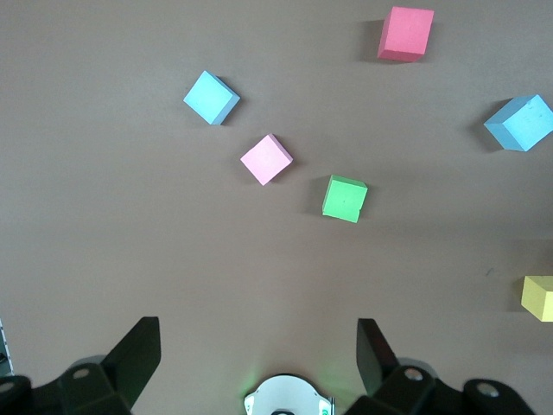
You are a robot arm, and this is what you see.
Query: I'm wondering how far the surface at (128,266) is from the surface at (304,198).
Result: 39.3 cm.
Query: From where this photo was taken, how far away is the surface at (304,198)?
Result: 62.5 cm.
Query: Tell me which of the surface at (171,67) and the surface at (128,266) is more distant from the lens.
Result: The surface at (128,266).
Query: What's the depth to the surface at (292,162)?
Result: 61.1 cm.
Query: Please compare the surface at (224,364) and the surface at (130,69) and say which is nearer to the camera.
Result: The surface at (130,69).
